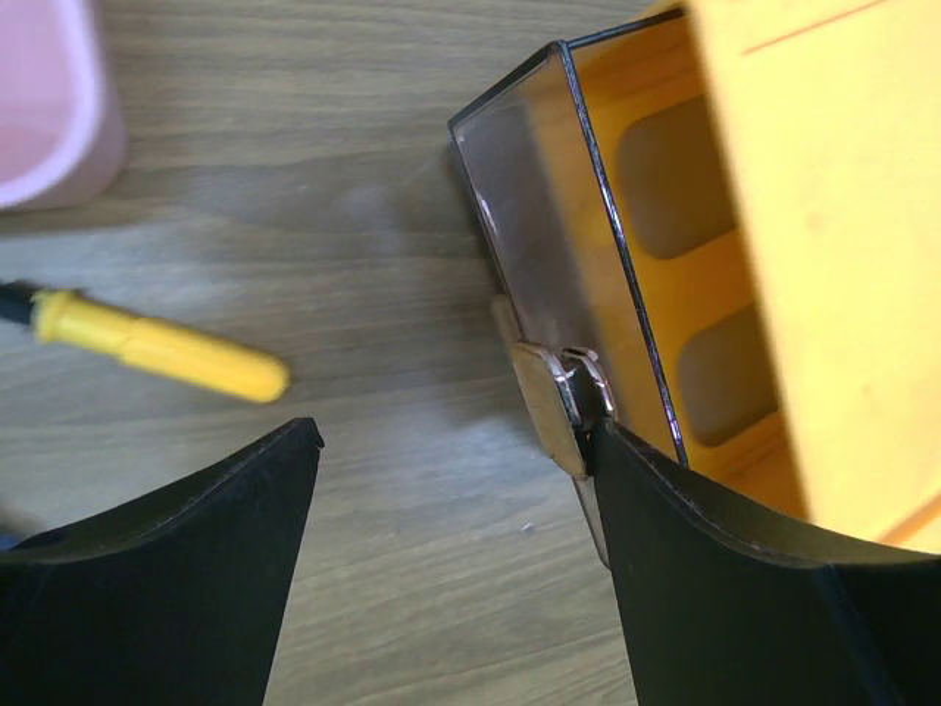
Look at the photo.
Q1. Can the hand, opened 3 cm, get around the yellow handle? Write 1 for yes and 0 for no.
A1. 1

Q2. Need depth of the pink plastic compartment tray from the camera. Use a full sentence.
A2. From the lens, the pink plastic compartment tray is about 18.8 cm away.

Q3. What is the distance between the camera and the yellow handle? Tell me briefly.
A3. The depth of the yellow handle is 20.1 cm.

